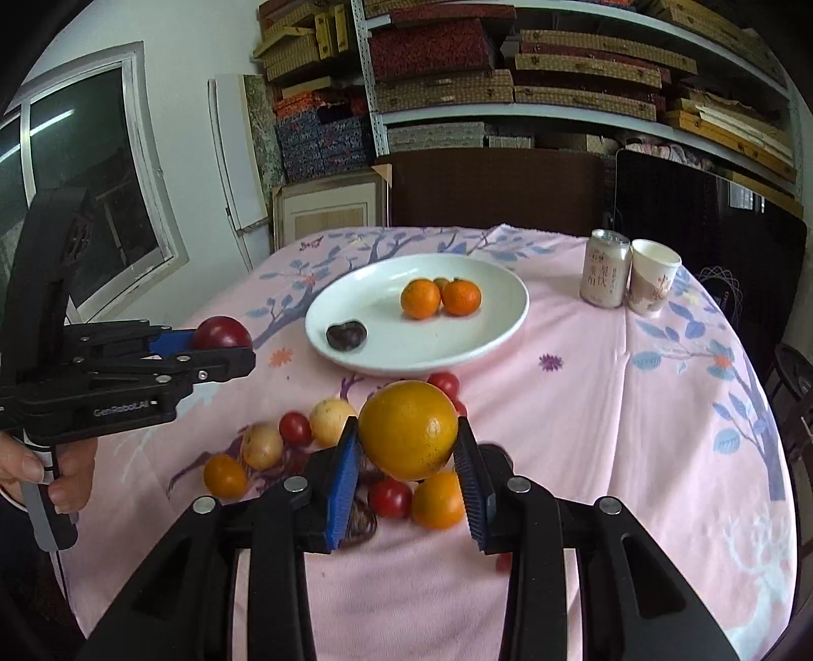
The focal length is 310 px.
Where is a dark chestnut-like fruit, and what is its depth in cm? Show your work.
Pixel: (347, 334)
Edge pixels: (327, 341), (367, 332)
Size in pixels = sqrt((367 - 327)^2 + (341 - 332)^2) = 41 px
True size: about 4.3 cm
Depth = focal length * true size / size in pixels = 310 * 4.3 / 41 = 32.5 cm
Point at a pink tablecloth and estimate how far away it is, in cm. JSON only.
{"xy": [610, 407], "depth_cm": 23.3}
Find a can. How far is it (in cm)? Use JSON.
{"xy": [607, 275], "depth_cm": 32.2}
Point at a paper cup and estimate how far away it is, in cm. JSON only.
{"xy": [653, 277], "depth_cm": 28.4}
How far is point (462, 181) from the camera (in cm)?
104.3
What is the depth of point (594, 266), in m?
0.331
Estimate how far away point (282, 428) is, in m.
0.241
